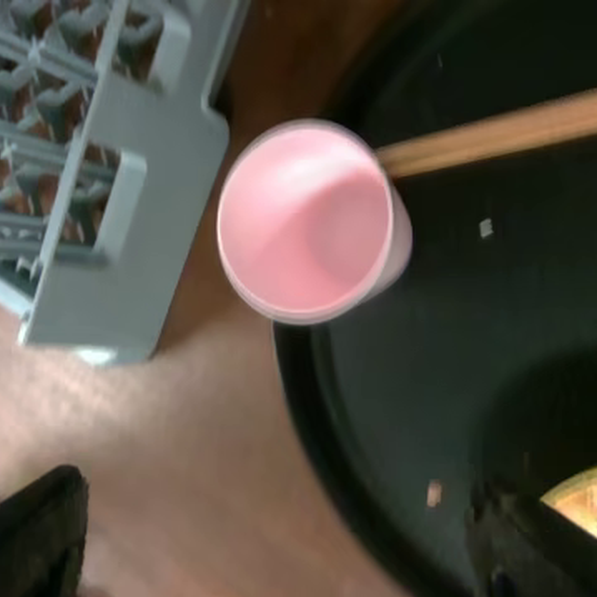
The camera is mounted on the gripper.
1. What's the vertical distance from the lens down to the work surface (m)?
0.288 m.
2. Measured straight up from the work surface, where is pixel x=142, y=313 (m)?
0.025 m.
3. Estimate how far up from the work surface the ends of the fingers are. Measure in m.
0.203 m.
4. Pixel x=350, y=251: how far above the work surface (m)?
0.054 m.
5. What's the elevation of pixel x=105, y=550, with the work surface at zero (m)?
0.000 m.
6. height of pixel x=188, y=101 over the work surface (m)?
0.044 m.
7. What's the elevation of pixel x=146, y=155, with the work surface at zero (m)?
0.061 m.
